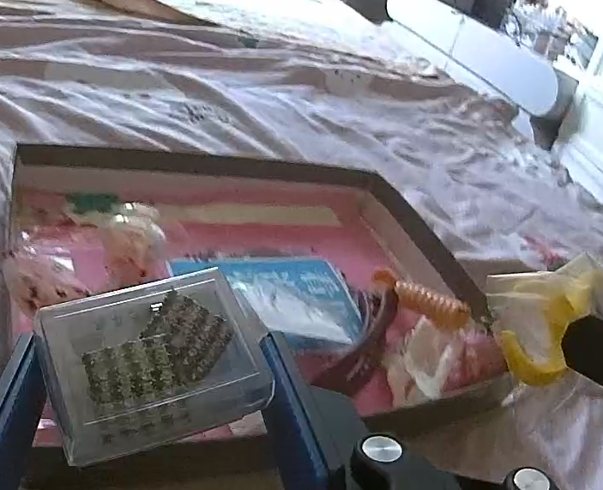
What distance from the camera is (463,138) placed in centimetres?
75.1

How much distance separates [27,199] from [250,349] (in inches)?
10.85

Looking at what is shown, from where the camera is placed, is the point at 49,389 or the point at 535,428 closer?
the point at 49,389

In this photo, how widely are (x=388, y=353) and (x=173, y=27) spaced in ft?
1.873

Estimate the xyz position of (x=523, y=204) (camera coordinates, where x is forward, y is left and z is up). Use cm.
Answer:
(62.5, -28.4, 4.6)

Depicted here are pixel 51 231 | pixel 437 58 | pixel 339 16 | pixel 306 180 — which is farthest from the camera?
pixel 437 58

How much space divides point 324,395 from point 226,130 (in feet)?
1.430

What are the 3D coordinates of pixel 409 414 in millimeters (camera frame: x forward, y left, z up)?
(255, -58, -84)

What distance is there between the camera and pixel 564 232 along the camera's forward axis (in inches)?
23.68

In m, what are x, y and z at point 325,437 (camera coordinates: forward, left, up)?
(0.087, -0.005, -0.032)

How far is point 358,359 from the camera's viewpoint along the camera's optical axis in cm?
28.6

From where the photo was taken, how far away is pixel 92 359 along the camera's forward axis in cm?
9.3

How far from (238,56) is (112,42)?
174 mm

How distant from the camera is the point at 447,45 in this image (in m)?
2.012

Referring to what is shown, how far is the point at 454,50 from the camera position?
77.96 inches

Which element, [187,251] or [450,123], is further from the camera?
[450,123]

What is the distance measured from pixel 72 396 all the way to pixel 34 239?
0.784 ft

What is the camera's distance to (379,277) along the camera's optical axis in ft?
1.217

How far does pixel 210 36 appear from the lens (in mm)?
713

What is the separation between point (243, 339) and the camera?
0.108m

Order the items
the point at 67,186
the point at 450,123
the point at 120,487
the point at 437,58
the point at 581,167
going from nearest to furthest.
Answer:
1. the point at 120,487
2. the point at 67,186
3. the point at 450,123
4. the point at 581,167
5. the point at 437,58

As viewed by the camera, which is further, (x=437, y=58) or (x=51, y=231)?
(x=437, y=58)

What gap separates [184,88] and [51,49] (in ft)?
0.550
